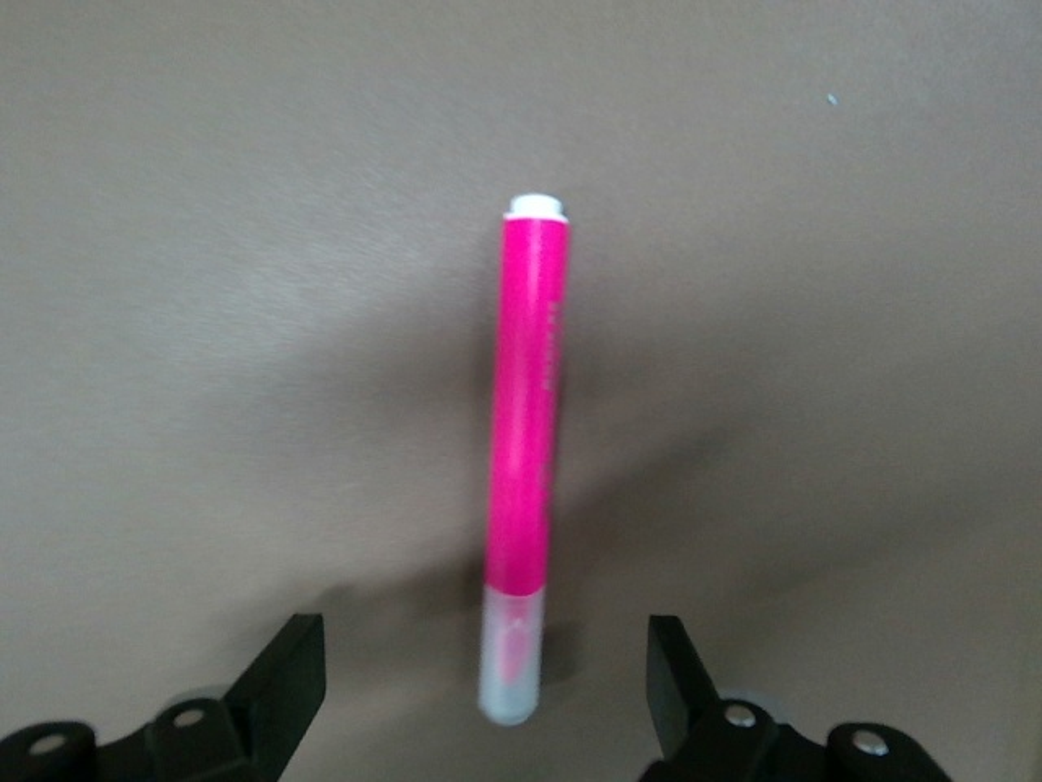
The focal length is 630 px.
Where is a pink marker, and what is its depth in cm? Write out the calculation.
Pixel: (529, 473)
Edge pixels: (503, 724), (537, 194)
Size in the image = √((537 - 503)² + (724 - 194)²) = 531 px
True size ≈ 13.6 cm
Depth = focal length · true size / size in the image = 630 · 13.6 / 531 = 16.1 cm
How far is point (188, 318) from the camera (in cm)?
15.1
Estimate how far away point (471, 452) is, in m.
0.161
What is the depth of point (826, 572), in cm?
17.5
